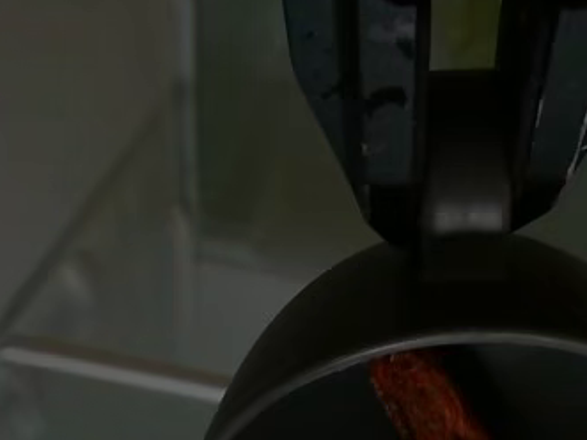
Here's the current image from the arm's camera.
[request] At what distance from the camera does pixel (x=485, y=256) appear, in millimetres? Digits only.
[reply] 84
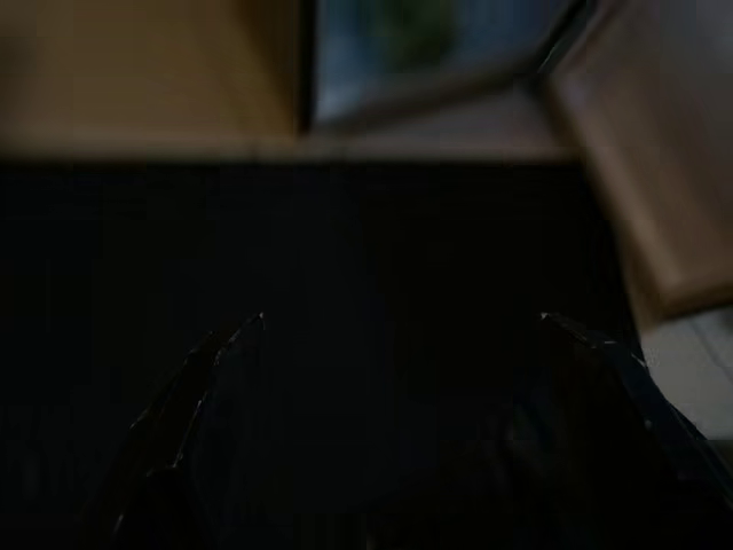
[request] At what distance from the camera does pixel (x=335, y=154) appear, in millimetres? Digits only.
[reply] 829
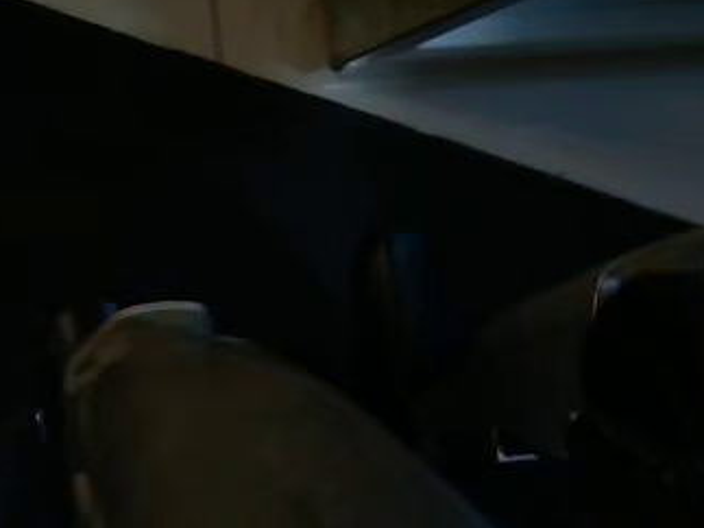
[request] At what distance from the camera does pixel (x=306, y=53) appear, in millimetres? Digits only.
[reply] 616
